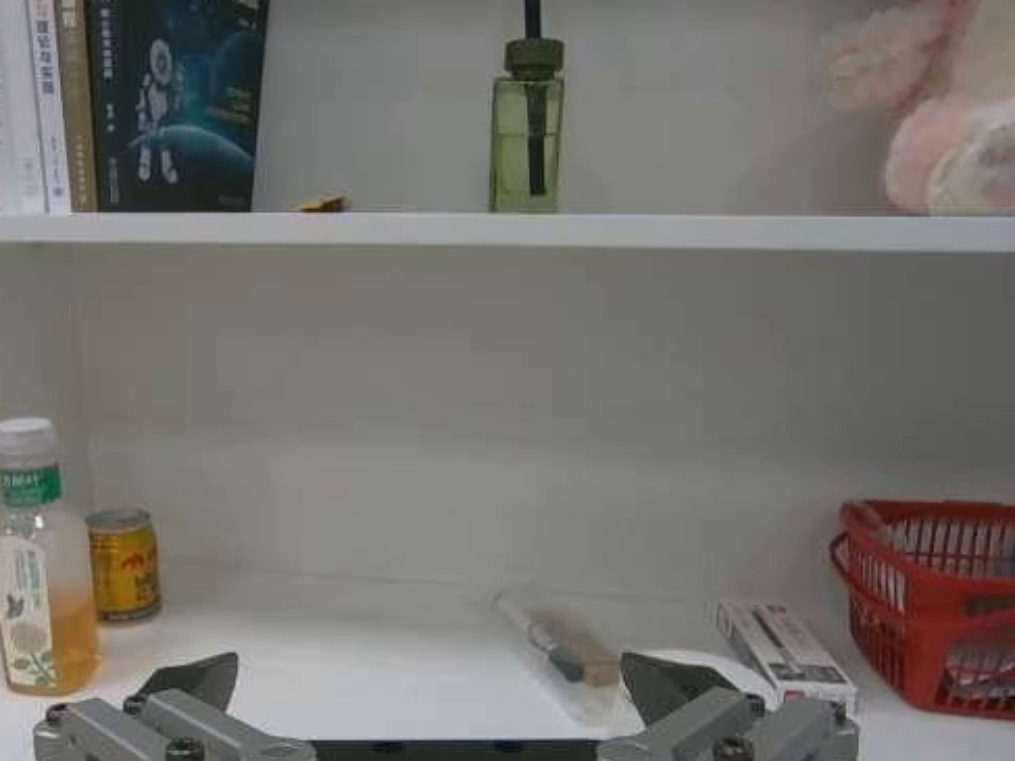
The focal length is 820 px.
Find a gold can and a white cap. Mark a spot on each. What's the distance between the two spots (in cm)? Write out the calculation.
Gold can: pixel (124, 543), depth ~ 70.3 cm
White cap: pixel (21, 436), depth ~ 57.0 cm
Difference across the image ~ 8.9 cm
Depth difference = 70.3 - 57.0 = 13.3 cm
Total distance = sqrt(difference across the image**2 + depth difference**2) = sqrt(8.9**2 + 13.3**2) = 16.0 cm
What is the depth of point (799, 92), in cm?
64.8
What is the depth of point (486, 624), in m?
0.73
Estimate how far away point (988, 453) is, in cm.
70.0
